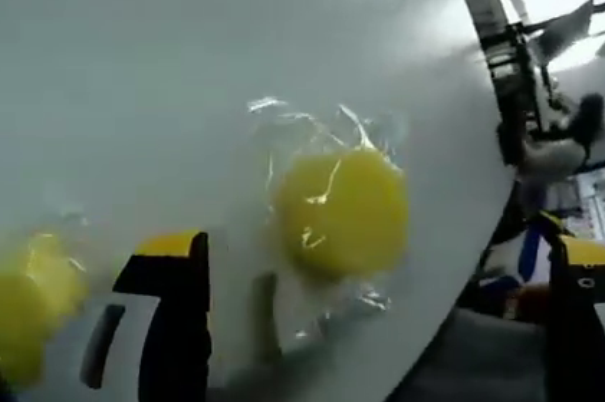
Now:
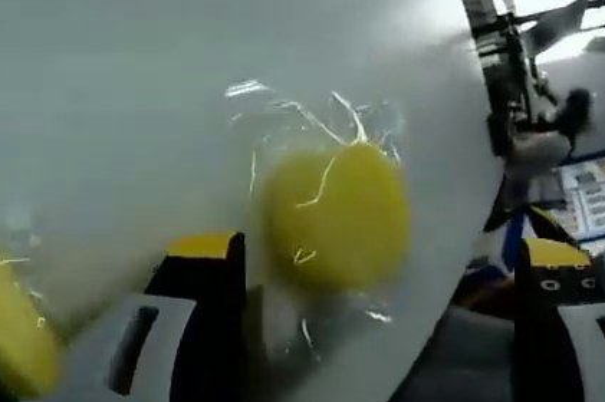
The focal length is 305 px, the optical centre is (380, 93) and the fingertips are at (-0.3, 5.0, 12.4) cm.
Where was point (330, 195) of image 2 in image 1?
[336, 191]
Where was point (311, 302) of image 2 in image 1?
[319, 292]
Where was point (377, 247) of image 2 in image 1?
[377, 237]
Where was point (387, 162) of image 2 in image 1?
[388, 164]
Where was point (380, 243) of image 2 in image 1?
[379, 234]
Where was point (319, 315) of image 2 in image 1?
[326, 304]
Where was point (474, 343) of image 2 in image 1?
[485, 343]
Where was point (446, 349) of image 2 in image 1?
[454, 349]
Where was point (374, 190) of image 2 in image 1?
[375, 188]
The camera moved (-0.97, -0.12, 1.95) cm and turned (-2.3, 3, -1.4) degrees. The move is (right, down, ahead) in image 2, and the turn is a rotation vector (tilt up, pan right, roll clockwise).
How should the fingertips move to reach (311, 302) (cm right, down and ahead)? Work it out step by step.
Match in image 1: (319, 292)
Lens distortion: too large to triangulate
Depth by eye ~ 13.7 cm
Right of the camera ~ -3.9 cm
Down from the camera ~ 11.6 cm
From the fingertips = (right, down, depth) - fingertips = (-3.9, 11.6, 13.7) - (-0.3, 5.0, 12.4) = (-3.6, 6.6, 1.3) cm
Between the fingers? no
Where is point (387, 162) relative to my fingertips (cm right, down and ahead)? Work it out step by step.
Match in image 1: (388, 164)
Lens distortion: small
Corrected for the turn = (388, 164) rotated by (2.3, -3, 1.4) degrees = (370, 151)
Disparity in x = 370 - 387 = -17 px
Pixels from centre = 370 - 380 = -10 px
Depth = (focal length * move right - pixels from centre * move ahead) / disparity = (305 * (-0.97) - (-10) * 1.95) / (-17) = (-295.85 - (-19.5)) / (-17) = -276.35 / (-17) = 16.3 cm
Right of the camera = (x - centre x) * depth / focal length = (387 - 380) * 16.3 / 305 = 0.4 cm
Down from the camera = (y - centre y) * depth / focal length = (162 - 93) * 16.3 / 305 = 3.7 cm
From the fingertips = (right, down, depth) - fingertips = (0.4, 3.7, 16.3) - (-0.3, 5.0, 12.4) = (0.7, -1.3, 3.9) cm
Between the fingers? no
